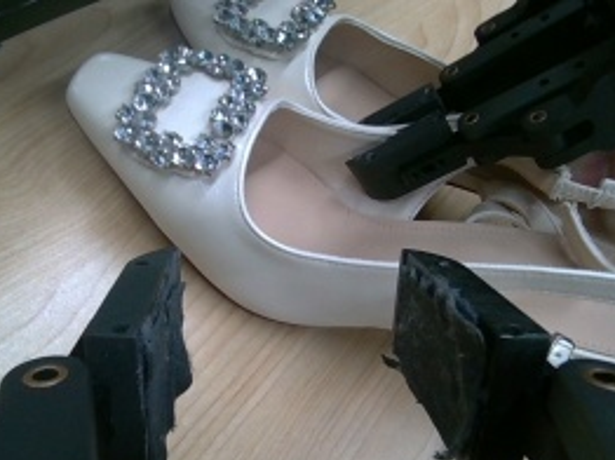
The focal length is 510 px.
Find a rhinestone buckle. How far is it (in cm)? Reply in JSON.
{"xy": [193, 158], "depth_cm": 16.8}
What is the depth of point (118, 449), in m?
0.08
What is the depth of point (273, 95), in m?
0.20
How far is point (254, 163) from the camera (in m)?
0.21
